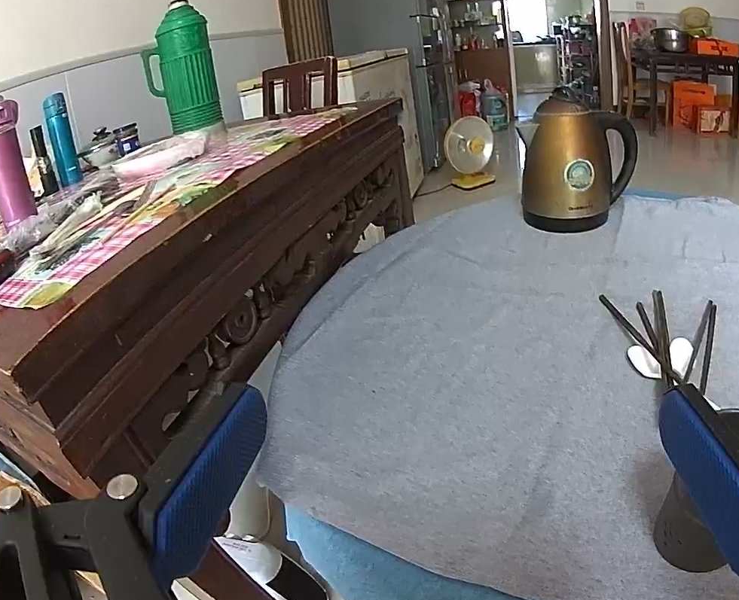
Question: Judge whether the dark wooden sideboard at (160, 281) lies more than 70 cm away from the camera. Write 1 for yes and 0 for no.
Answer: 0

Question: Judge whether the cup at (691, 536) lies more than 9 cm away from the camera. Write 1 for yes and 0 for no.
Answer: 1

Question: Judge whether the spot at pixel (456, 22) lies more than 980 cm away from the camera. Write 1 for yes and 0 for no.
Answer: 0

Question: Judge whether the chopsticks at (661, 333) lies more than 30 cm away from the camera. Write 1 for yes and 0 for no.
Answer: 1

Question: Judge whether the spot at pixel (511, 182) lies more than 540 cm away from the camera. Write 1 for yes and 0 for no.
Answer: 0

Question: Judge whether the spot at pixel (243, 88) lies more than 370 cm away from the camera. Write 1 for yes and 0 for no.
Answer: 0

